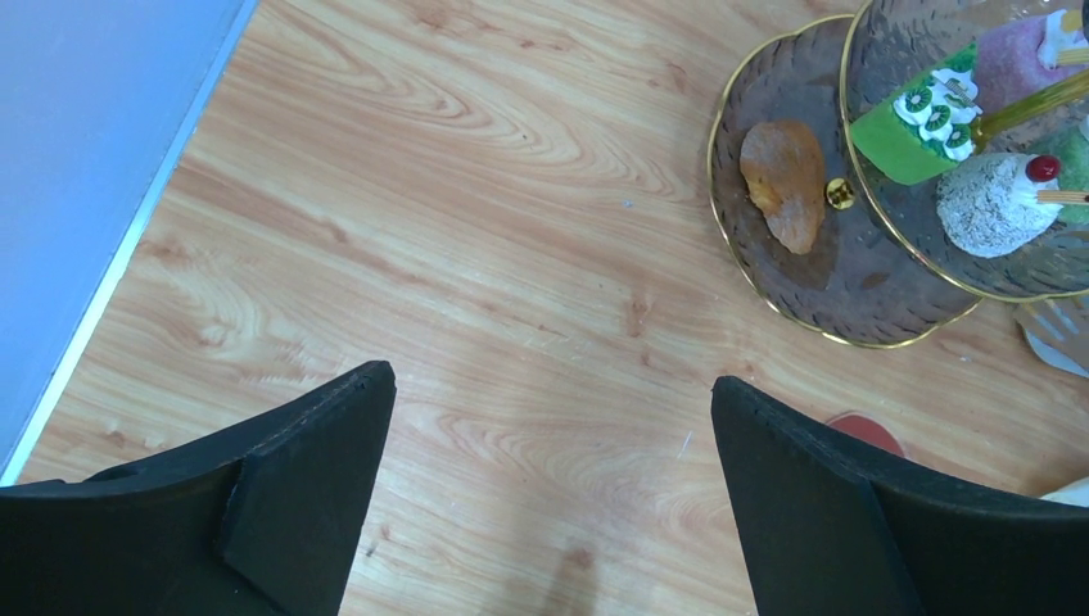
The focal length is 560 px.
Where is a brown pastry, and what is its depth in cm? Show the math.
Location: (781, 148)
Edge pixels: (776, 121), (793, 252)
Size in the image = sqrt((793 - 776)^2 + (252 - 121)^2) = 132 px
True size: about 9.5 cm
Depth = focal length * true size / size in the image = 560 * 9.5 / 132 = 40.3 cm
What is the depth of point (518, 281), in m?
0.384
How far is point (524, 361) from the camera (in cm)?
38.0
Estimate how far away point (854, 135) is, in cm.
29.0
